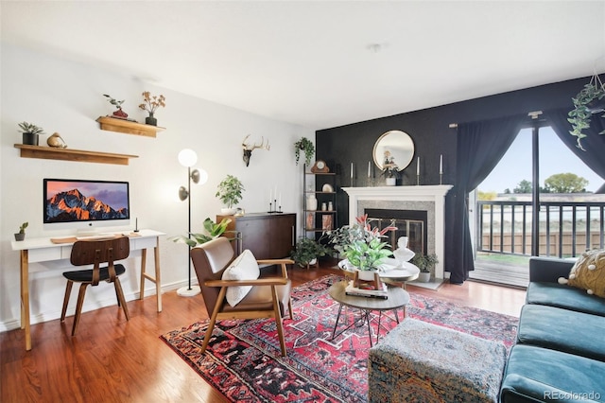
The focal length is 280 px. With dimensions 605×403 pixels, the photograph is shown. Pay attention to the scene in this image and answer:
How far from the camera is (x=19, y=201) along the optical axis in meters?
2.57

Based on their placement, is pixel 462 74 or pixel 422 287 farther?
pixel 422 287

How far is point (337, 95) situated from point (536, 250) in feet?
10.6

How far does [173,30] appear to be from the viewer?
7.46 feet

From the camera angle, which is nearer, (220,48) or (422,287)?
(220,48)

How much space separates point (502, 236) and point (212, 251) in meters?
4.23

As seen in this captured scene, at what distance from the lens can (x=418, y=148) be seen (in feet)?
14.5

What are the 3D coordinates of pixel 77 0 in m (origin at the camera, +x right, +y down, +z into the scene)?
(-1.54, -1.38, 1.94)

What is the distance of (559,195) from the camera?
3.53m

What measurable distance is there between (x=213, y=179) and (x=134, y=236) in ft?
4.65

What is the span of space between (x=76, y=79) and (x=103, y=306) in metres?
2.37

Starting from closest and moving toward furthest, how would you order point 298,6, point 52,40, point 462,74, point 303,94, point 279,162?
1. point 298,6
2. point 52,40
3. point 462,74
4. point 303,94
5. point 279,162

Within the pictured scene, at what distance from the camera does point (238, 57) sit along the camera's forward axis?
2.70 m

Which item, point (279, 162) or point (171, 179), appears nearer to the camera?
point (171, 179)

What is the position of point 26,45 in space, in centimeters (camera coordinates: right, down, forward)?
(-247, -139, 254)

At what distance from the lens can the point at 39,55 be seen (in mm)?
2664

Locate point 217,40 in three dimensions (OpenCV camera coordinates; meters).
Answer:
(-0.72, -1.37, 2.41)

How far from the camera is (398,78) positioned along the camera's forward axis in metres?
3.18

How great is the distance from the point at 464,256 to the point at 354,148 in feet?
8.10

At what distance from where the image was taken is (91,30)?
2287 mm

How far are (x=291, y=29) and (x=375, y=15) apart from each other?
0.65m

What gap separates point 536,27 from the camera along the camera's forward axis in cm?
220

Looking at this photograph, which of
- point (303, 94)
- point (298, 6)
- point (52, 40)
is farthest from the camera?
point (303, 94)
